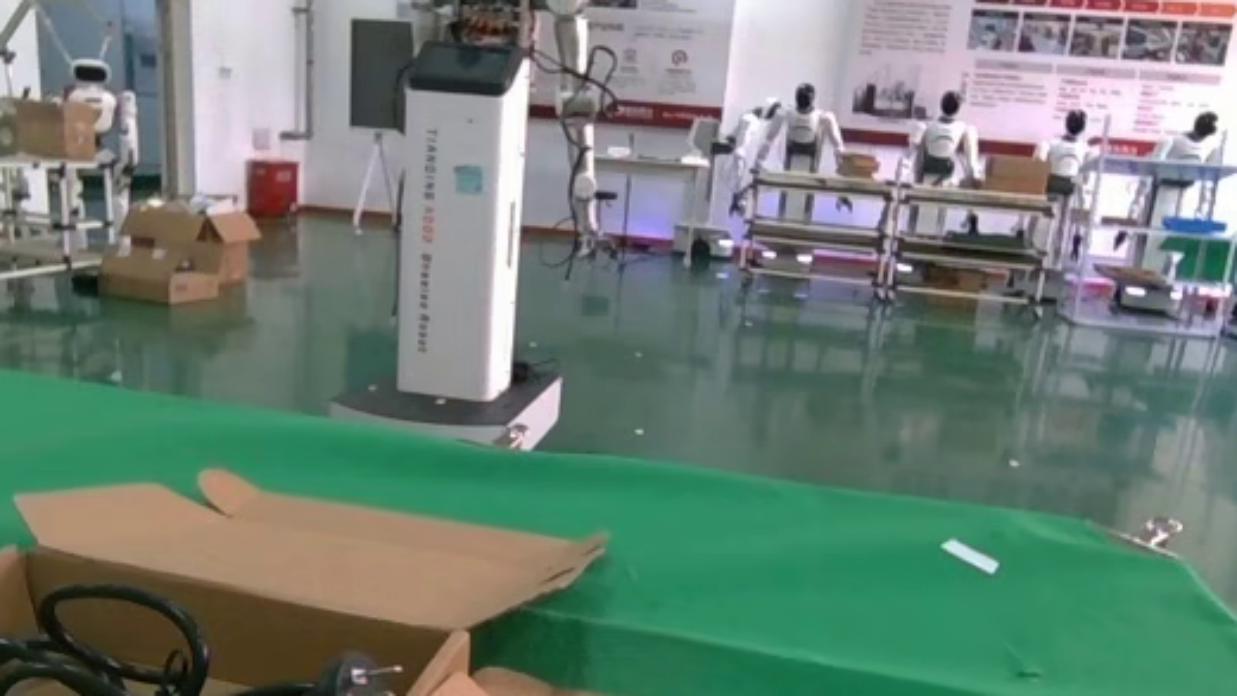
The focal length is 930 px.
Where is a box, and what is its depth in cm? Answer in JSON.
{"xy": [48, 129], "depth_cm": 467.8}
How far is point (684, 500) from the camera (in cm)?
74.1
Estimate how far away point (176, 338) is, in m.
4.078
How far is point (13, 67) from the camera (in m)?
5.024
